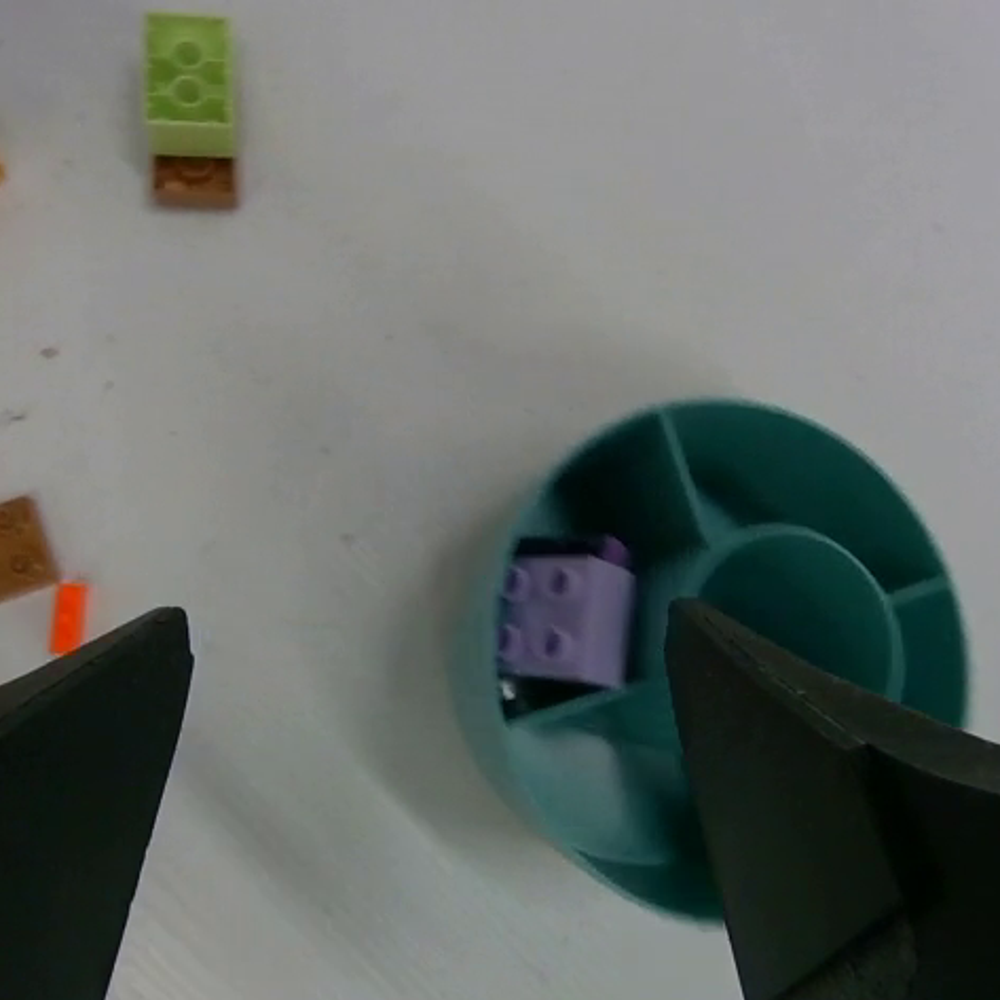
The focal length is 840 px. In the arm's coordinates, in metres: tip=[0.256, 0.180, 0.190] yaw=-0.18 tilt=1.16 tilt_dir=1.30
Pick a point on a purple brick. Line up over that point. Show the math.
Purple brick: at (567, 603)
Going straight down, the gripper lands at: (356, 686)
Error right in the image ≈ 0.047 m
Error up in the image ≈ 0.015 m
Image right, in the arm's axes = (cos(yaw), sin(yaw)) = (cos(-0.18), sin(-0.18)) = (0.984, -0.179)
Image up, in the arm's axes = (-sin(yaw), cos(yaw)) = (0.179, 0.984)
Move = error right × image right + error up × image up = 0.047 × (0.984, -0.179) + 0.015 × (0.179, 0.984) = (0.049, 0.006) m
Goal = tip + move = (0.256, 0.180) + (0.049, 0.006) = (0.305, 0.186) m
Distance to move = √(0.049² + 0.006²) = 0.049 m
Lined up to begin with (within 0.02 m)? 0.049 ≥ 0.02, so no
